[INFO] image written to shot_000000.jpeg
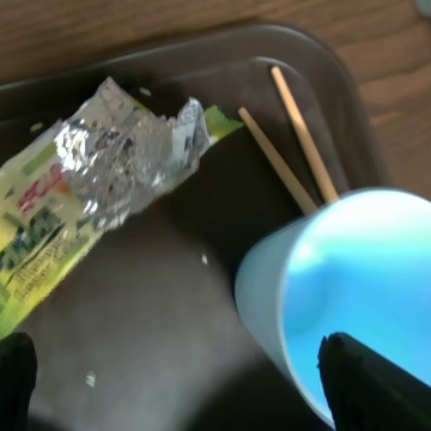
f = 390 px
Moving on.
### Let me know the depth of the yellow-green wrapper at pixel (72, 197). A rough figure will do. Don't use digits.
Eighteen centimetres.

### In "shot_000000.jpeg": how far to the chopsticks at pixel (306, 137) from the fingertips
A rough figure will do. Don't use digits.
Fifteen centimetres.

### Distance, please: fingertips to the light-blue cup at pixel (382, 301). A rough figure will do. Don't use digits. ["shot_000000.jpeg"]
Eleven centimetres.

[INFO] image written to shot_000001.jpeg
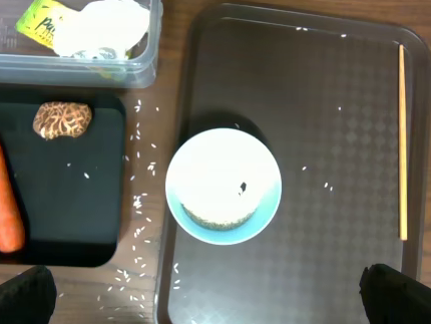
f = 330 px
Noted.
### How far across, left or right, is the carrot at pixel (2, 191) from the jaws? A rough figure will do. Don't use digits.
Left twenty-two centimetres.

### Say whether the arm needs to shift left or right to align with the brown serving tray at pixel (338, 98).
Right.

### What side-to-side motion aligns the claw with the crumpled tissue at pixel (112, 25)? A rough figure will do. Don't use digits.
Left eleven centimetres.

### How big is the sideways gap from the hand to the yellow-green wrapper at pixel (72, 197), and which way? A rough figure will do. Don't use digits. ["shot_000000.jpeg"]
Left five centimetres.

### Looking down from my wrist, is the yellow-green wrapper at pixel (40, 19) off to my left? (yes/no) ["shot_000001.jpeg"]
Yes.

